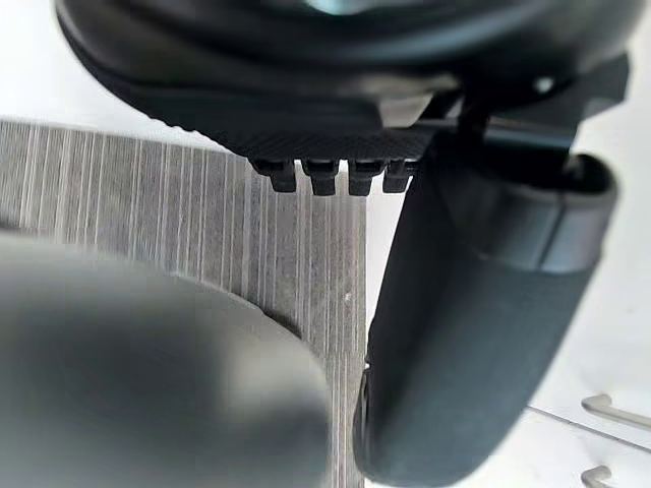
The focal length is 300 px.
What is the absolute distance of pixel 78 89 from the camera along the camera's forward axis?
0.477 metres

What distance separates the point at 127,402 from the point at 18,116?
0.731 meters

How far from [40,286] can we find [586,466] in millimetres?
412

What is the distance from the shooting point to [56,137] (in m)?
0.560

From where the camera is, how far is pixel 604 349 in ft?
0.859

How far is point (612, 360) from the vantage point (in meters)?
0.254

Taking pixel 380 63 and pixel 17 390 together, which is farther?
pixel 17 390

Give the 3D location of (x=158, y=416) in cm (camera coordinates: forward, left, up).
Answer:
(11.0, 6.5, -5.7)

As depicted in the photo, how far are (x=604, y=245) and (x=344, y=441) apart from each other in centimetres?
62.8

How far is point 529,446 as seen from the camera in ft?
1.054

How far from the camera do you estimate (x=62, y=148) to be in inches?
22.09

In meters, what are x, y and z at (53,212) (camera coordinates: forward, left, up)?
(0.547, 0.511, 0.083)

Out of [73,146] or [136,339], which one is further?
[73,146]

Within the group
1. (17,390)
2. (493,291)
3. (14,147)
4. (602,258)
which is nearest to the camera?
(493,291)

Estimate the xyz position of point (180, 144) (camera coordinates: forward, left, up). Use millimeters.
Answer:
(630, 323, 236)

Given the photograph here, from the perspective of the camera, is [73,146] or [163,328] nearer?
[163,328]

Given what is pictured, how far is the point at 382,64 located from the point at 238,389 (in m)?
0.147

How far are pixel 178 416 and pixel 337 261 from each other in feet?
1.993

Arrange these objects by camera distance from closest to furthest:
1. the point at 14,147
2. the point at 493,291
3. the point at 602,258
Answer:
the point at 493,291 < the point at 602,258 < the point at 14,147

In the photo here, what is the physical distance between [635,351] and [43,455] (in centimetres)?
36.2

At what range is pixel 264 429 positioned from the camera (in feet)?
0.463

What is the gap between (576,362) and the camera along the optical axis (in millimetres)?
282

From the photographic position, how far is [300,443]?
0.395ft
